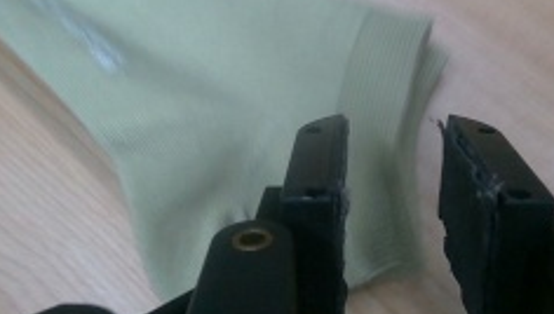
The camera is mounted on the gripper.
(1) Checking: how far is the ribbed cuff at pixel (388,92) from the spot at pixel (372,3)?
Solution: 0.036 m
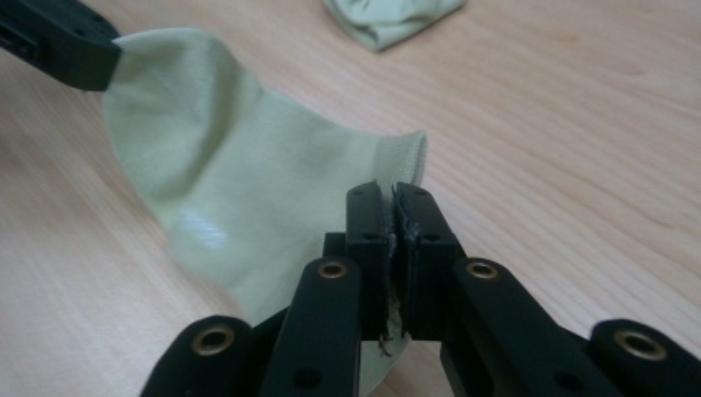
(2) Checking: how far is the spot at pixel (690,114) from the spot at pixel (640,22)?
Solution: 0.081 m
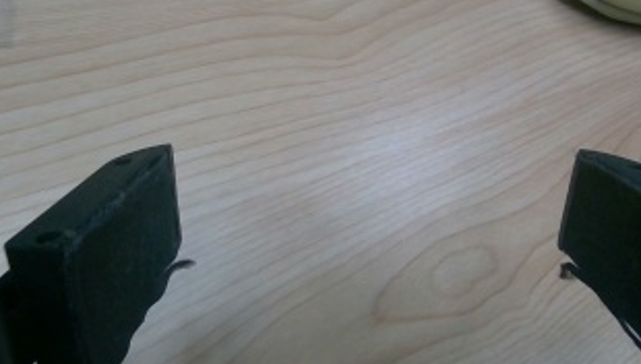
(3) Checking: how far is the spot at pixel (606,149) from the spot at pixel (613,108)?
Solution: 0.028 m
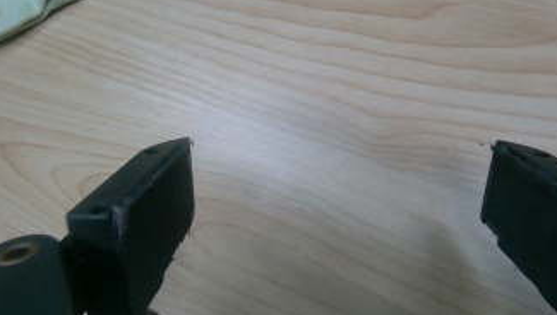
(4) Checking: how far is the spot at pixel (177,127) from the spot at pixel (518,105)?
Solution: 0.131 m
